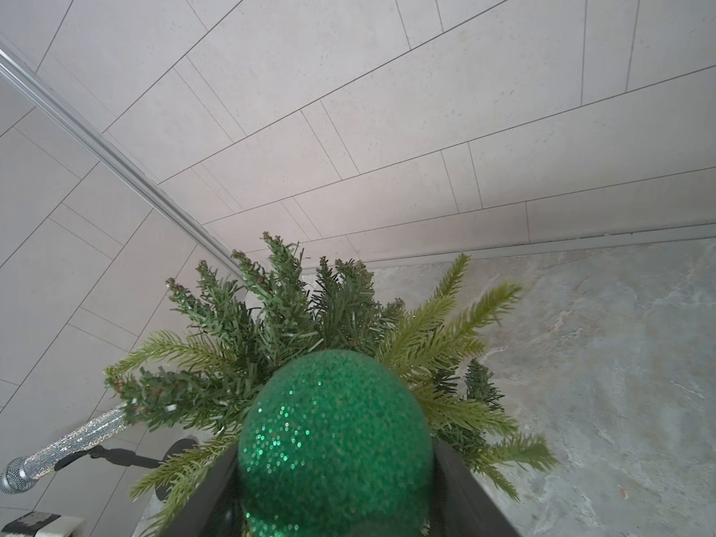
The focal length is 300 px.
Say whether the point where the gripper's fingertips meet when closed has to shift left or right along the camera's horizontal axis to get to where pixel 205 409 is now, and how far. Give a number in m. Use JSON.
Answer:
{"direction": "left", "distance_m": 0.071}

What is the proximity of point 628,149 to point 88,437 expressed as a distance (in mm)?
863

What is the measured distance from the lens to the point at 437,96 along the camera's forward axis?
15.81 inches

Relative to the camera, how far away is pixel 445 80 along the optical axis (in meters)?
0.385

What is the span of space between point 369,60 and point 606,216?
1.306 ft

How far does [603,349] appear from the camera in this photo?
39.7 centimetres

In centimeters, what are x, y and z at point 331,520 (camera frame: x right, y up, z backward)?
(-0.6, -5.2, -6.4)

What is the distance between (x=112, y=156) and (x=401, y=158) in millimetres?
616

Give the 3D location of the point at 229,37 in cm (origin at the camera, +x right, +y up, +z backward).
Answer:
(-17.2, 28.3, -39.9)

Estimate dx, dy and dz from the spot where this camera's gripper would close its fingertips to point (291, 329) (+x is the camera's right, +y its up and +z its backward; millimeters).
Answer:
(-33, 21, -81)

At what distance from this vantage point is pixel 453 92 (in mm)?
393

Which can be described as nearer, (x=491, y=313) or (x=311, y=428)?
(x=311, y=428)

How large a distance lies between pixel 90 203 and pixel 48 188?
0.221 feet

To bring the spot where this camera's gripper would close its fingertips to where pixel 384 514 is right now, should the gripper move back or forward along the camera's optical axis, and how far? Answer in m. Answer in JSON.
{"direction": "back", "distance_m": 0.026}

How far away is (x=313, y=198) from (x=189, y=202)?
34.0cm

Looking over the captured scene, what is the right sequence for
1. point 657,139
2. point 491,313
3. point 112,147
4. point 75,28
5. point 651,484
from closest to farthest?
point 491,313 → point 651,484 → point 657,139 → point 75,28 → point 112,147

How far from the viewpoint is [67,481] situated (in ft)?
1.779

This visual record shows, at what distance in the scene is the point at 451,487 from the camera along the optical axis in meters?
0.068

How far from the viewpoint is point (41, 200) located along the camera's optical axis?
21.31 inches

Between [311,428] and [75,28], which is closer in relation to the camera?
[311,428]

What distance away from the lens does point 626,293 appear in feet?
1.386

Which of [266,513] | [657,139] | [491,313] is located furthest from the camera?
[657,139]

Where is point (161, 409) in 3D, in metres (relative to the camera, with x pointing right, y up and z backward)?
(-0.089, -0.059, -0.126)

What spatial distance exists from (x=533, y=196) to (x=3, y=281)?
91.2 cm

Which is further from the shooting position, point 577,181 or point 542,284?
point 542,284

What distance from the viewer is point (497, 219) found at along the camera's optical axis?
0.528m

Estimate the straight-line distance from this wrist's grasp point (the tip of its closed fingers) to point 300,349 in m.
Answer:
0.093
